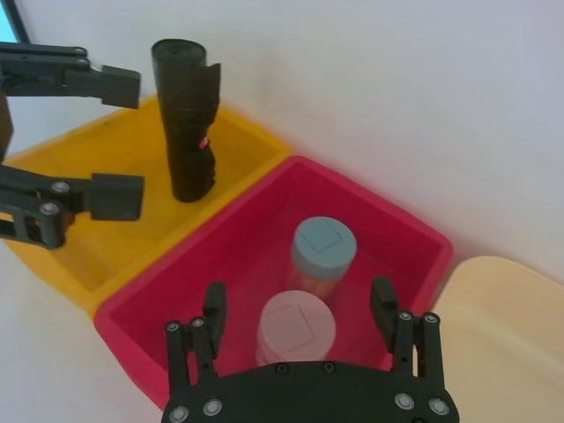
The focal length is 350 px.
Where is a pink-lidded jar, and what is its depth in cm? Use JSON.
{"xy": [297, 329], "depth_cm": 23.1}
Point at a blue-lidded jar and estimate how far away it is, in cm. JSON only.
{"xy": [323, 249], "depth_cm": 27.0}
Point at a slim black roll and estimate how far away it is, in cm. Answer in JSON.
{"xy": [186, 123], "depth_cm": 31.3}
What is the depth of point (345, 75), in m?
0.316
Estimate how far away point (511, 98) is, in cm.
24.2
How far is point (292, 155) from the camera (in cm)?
38.2
